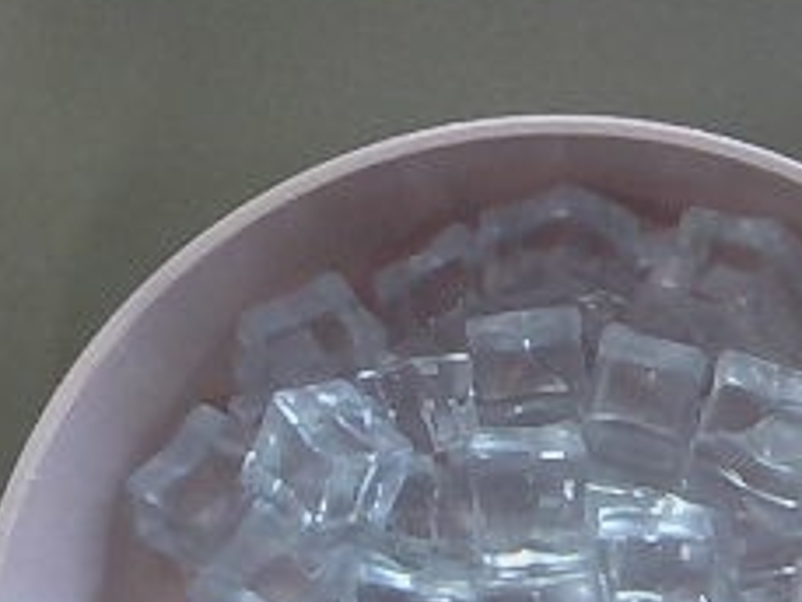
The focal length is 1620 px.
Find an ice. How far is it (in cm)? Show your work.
Pixel: (187, 505)
Opposite edges: (146, 541), (246, 434)
Size in the image = sqrt((246 - 146)^2 + (541 - 434)^2) = 146 px
Physical size ≈ 2.9 cm
Depth = focal length * physical size / size in the image = 1620 * 2.9 / 146 = 32.2 cm
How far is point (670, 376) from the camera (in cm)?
31.1
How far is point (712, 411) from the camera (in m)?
0.309
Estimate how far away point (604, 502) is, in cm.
30.9
